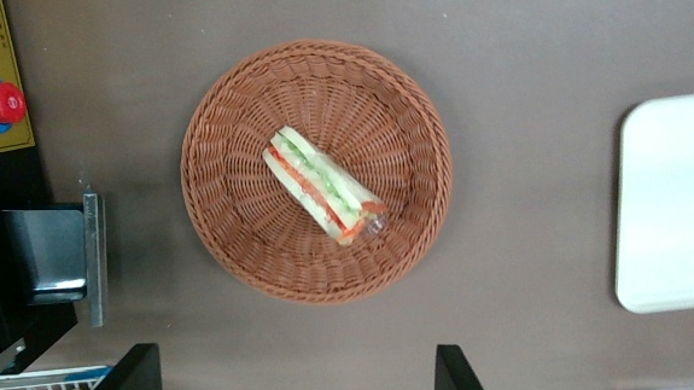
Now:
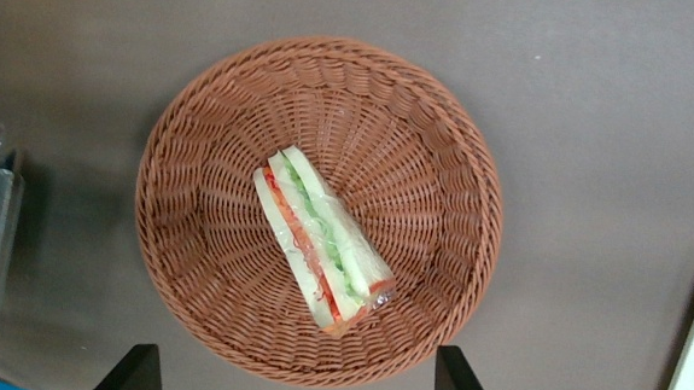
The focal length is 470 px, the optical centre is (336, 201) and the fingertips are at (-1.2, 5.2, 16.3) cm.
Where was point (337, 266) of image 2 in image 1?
[335, 196]
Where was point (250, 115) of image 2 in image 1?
[249, 112]
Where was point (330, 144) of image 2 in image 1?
[311, 118]
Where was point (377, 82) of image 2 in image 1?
[332, 64]
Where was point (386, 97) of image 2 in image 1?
[342, 73]
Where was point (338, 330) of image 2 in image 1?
[347, 237]
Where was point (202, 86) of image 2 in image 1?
[211, 99]
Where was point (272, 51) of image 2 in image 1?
[253, 62]
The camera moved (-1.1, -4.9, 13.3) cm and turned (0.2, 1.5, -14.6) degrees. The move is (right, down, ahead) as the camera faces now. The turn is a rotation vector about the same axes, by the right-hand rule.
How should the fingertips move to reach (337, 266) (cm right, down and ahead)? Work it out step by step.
Match in image 1: (335, 196)
Lens distortion: small
With the camera's turn undone = (335, 196) rotated by (-0.2, -1.5, 14.6) degrees = (324, 196)
Disparity in y = 196 - 266 = -70 px
Pixels from centre = 196 - 201 = -5 px
Depth = (focal length · move down - pixels from centre · move ahead) / disparity = (470 · (-4.9) - (-5) · 13.3) / (-70) = (-2303 - (-66.5)) / (-70) = -2236.5 / (-70) = 31.9 cm
Right of the camera = (x - centre x) · depth / focal length = (337 - 336) · 31.9 / 470 = 0.1 cm
Down from the camera = (y - centre y) · depth / focal length = (266 - 201) · 31.9 / 470 = 4.4 cm
Offset = (right, down, depth) - fingertips = (0.1, 4.4, 31.9) - (-1.2, 5.2, 16.3) = (1.3, -0.8, 15.6) cm
Between the fingers? no
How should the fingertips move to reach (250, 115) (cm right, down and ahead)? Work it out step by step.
Match in image 1: (249, 112)
Lens distortion: small
With the camera's turn undone = (249, 112) rotated by (-0.2, -1.5, 14.6) degrees = (262, 93)
Disparity in y = 93 - 115 = -22 px
Pixels from centre = 93 - 201 = -108 px
Depth = (focal length · move down - pixels from centre · move ahead) / disparity = (470 · (-4.9) - (-108) · 13.3) / (-22) = (-2303 - (-1436.4)) / (-22) = -866.6 / (-22) = 39.4 cm
Right of the camera = (x - centre x) · depth / focal length = (250 - 336) · 39.4 / 470 = -7.2 cm
Down from the camera = (y - centre y) · depth / focal length = (115 - 201) · 39.4 / 470 = -7.2 cm
Offset = (right, down, depth) - fingertips = (-7.2, -7.2, 39.4) - (-1.2, 5.2, 16.3) = (-6.0, -12.4, 23.1) cm
Between the fingers? no
